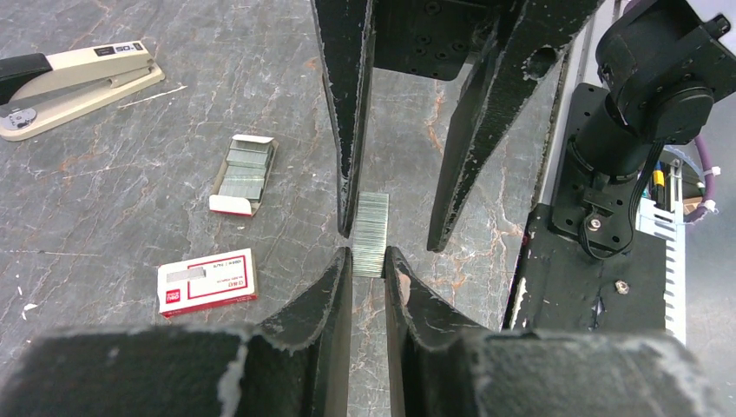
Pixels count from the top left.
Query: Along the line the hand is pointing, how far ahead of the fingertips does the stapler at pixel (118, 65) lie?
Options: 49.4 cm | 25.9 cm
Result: 25.9 cm
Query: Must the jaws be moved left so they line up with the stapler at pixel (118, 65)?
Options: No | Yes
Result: Yes
